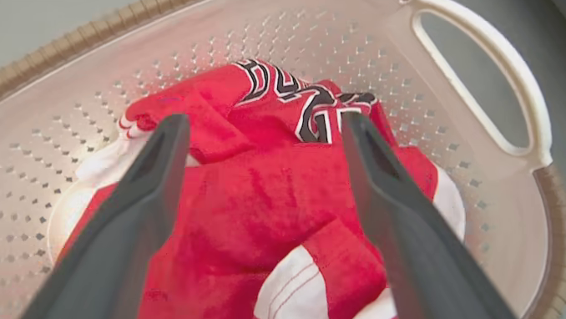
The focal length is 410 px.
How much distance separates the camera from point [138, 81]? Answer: 0.245 m
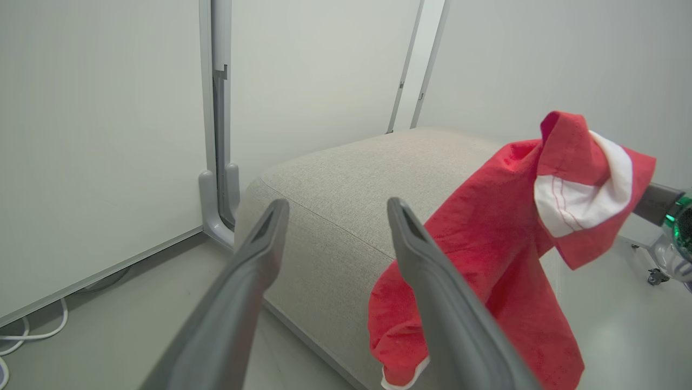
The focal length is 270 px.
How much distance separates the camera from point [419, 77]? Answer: 1.302 m
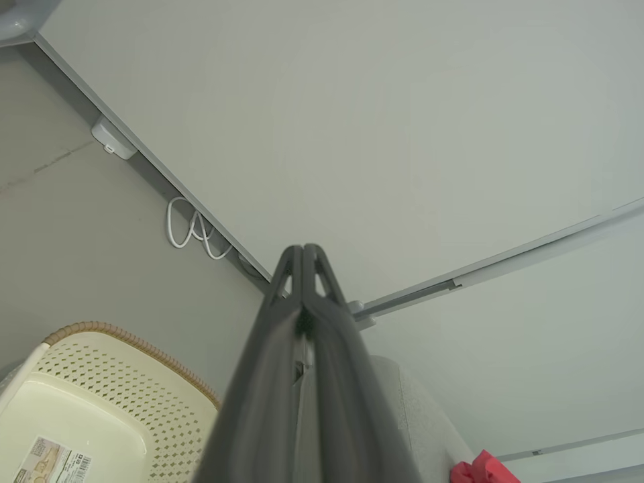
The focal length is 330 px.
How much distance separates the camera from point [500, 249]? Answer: 0.814 m
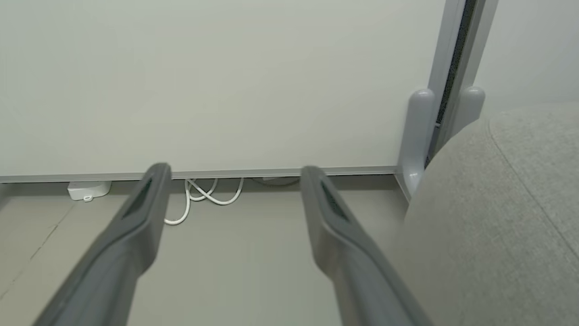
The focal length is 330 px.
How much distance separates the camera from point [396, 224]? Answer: 0.675 m
